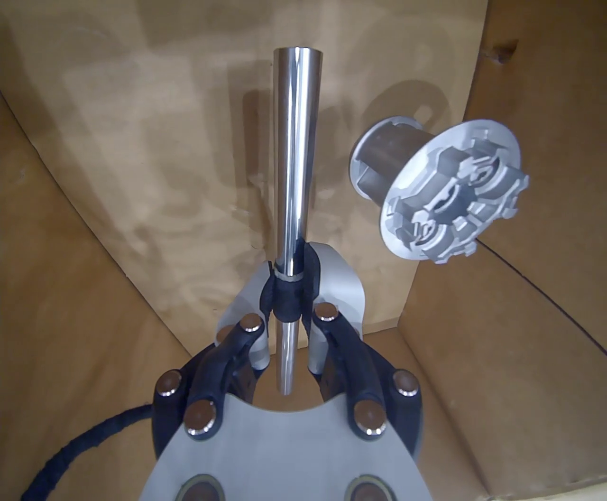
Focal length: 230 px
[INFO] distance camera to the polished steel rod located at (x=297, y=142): 8.5 centimeters
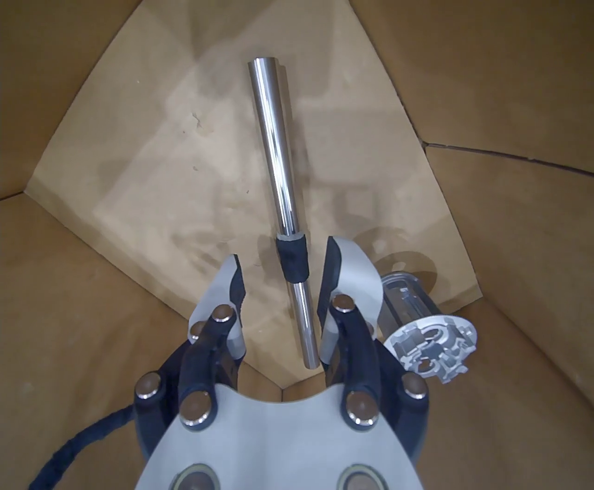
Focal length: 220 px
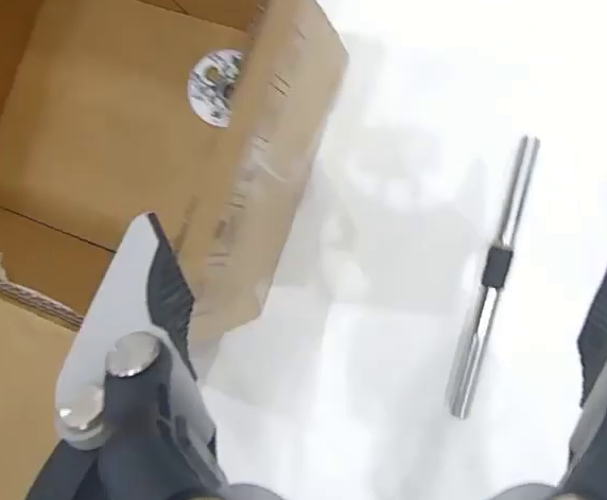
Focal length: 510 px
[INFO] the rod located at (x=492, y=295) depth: 38.9 centimeters
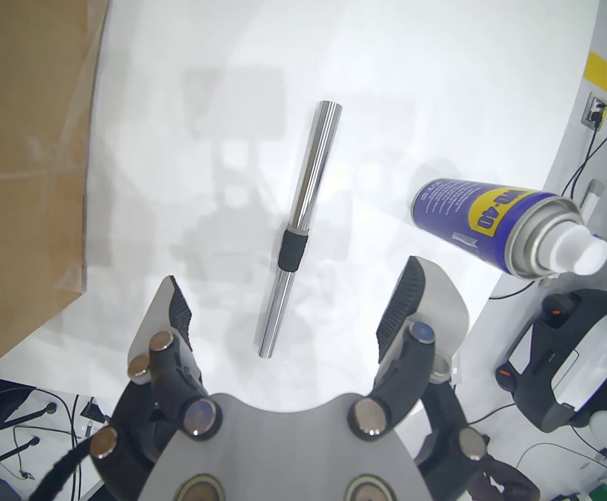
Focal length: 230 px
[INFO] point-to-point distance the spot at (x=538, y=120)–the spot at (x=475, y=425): 180.0 centimeters
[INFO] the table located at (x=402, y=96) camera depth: 16.0 centimeters
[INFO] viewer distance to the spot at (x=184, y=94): 15.0 centimeters
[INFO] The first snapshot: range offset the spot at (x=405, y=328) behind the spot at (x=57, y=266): 13.3 centimeters
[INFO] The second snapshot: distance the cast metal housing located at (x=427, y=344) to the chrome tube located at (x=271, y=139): 14.5 centimeters
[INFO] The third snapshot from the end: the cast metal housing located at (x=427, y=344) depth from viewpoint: 12.9 centimeters
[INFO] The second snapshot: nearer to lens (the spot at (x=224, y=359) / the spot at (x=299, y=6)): the spot at (x=224, y=359)
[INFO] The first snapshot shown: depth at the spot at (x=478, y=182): 8.7 centimeters
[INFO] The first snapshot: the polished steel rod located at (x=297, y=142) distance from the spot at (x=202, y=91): 5.5 centimeters
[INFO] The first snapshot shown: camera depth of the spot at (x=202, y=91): 9.9 centimeters
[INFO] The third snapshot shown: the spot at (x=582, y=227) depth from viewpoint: 37.3 centimeters
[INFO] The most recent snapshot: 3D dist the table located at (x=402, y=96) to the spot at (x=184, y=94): 15.5 centimeters
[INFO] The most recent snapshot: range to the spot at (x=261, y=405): 27.8 centimeters
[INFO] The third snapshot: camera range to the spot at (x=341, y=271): 43.5 centimeters
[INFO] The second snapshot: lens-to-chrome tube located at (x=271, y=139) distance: 11.5 centimeters
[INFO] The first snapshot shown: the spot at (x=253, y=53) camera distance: 9.3 centimeters
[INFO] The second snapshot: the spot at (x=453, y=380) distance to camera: 16.2 centimeters
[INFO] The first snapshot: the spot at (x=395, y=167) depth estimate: 9.9 centimeters
